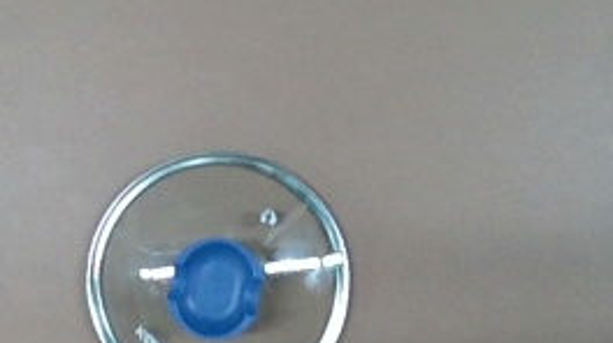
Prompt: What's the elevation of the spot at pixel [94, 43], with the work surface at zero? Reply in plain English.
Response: It's 0.0 centimeters up.

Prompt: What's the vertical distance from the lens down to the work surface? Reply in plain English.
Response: The camera is at 59.7 centimeters.

